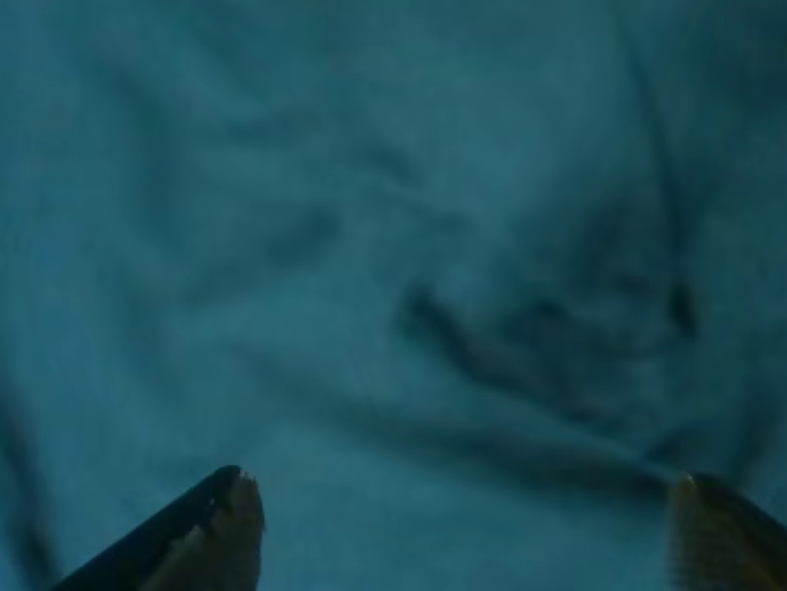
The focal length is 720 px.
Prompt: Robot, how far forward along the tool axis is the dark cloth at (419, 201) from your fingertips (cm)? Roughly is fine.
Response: 13

